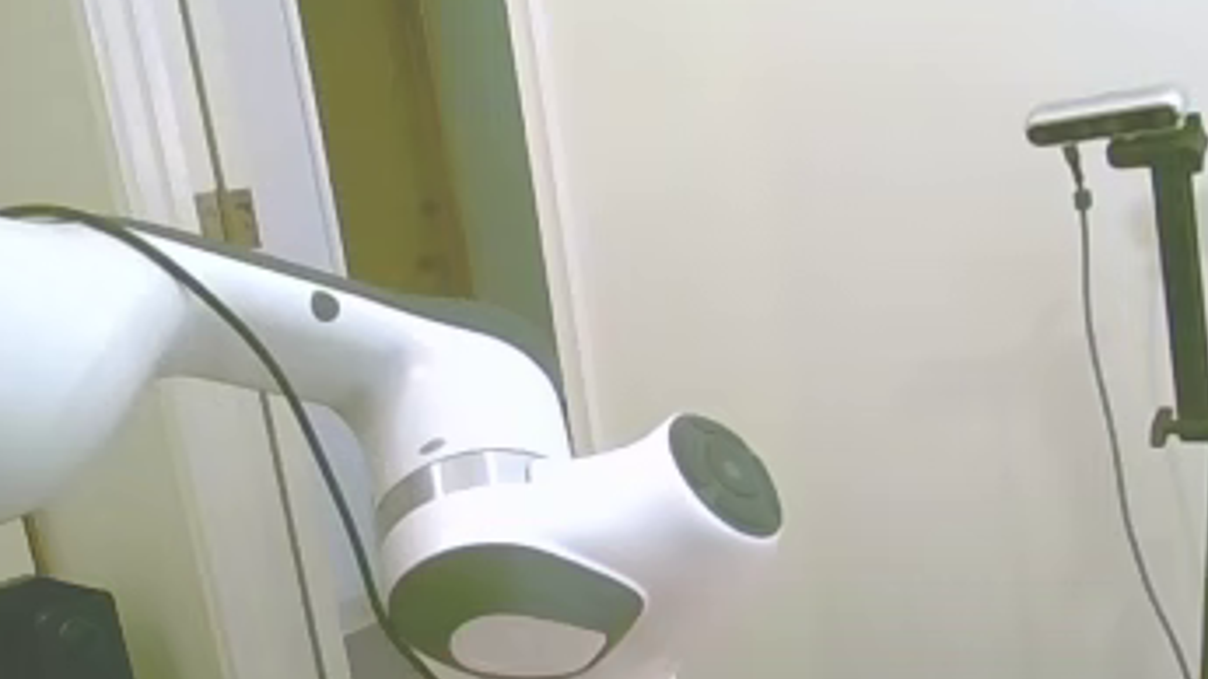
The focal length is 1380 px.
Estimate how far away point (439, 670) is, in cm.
77.1
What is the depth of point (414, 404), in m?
0.611
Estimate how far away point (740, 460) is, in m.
0.624
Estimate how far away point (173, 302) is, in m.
0.519
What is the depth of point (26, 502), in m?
0.463
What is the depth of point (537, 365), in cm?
64.7
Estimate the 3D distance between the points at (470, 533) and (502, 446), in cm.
4.8
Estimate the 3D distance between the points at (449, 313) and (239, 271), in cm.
10.4
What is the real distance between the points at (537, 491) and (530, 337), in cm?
10.4
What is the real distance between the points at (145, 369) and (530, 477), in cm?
16.2
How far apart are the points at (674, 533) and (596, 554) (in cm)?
3.4
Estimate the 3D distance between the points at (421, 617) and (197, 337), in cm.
14.5
